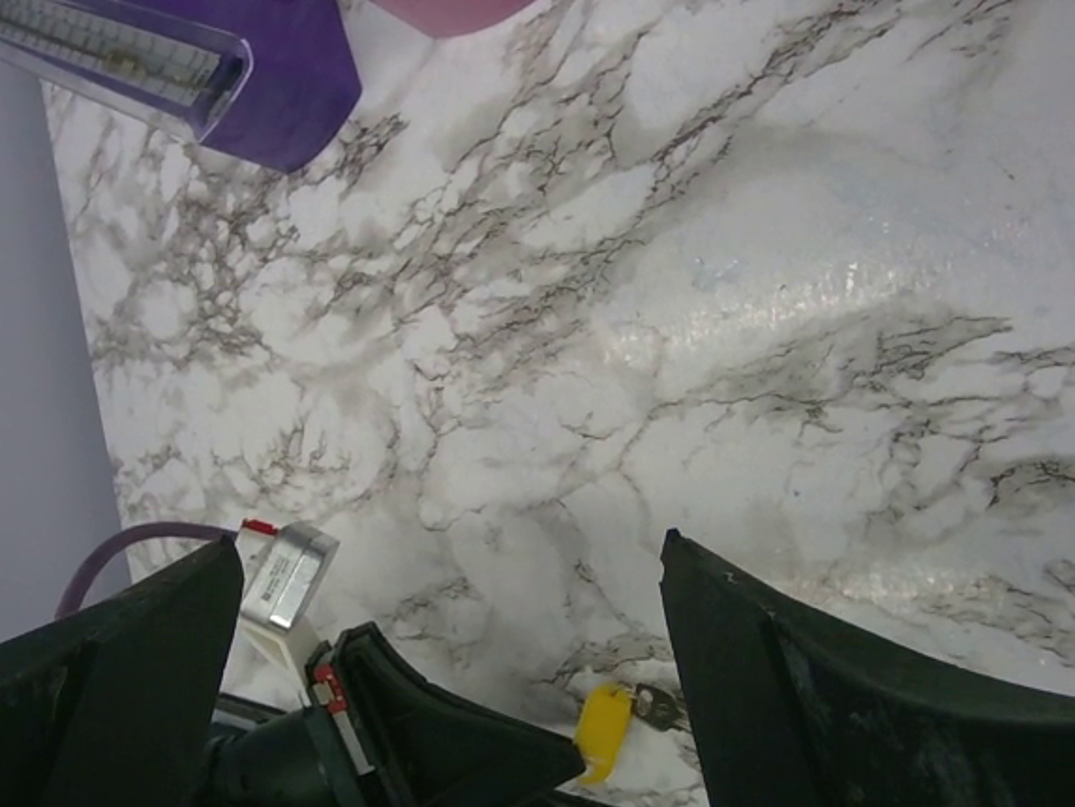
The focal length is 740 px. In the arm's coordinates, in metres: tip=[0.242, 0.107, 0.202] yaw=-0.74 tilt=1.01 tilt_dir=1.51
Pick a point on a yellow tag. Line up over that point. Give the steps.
Yellow tag: at (606, 714)
Where the gripper would land: (813, 449)
Offset right in the picture ≈ -0.081 m
Offset up in the picture ≈ -0.132 m
Picture right, in the arm's axes = (cos(yaw), sin(yaw)) = (cos(-0.74), sin(-0.74)) = (0.738, -0.674)
Picture up, in the arm's axes = (-sin(yaw), cos(yaw)) = (0.674, 0.738)
Move = offset right × picture right + offset up × picture up = -0.081 × (0.738, -0.674) + (-0.132) × (0.674, 0.738) = (-0.149, -0.043) m
Target = tip + move = (0.242, 0.107) + (-0.149, -0.043) = (0.093, 0.064) m
Distance to move = √((-0.149)² + (-0.043)²) = 0.155 m
Lined up before moving (within 0.02 m)? 0.155 ≥ 0.02, so no
